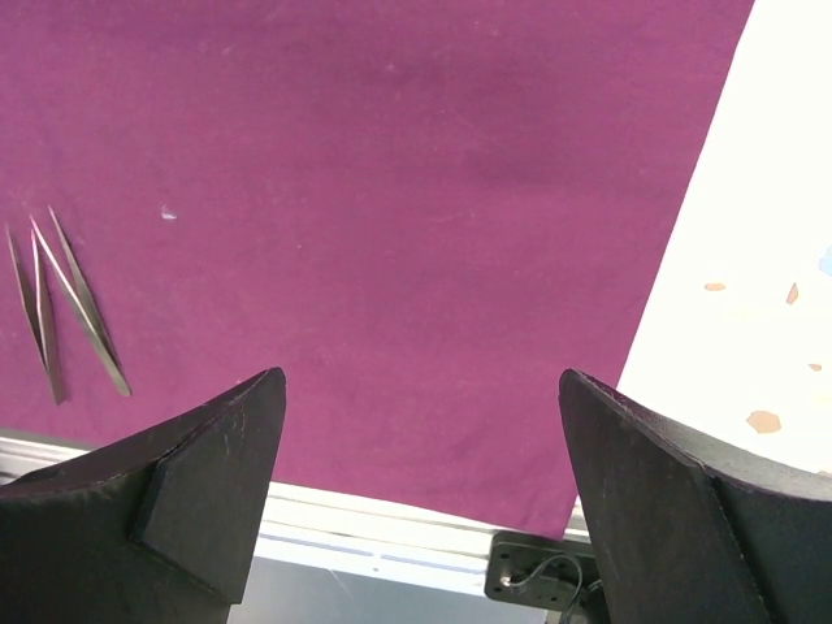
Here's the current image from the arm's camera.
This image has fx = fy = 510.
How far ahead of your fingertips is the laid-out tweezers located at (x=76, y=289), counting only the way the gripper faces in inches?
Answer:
5.0
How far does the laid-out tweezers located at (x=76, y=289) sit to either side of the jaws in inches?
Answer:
left by 8.2
